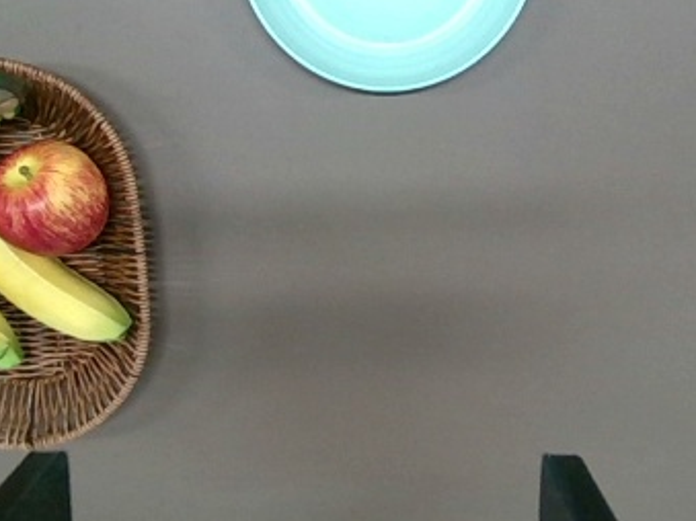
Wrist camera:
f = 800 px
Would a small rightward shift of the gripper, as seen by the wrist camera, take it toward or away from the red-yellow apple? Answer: Away from
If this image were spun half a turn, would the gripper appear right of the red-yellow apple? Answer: No
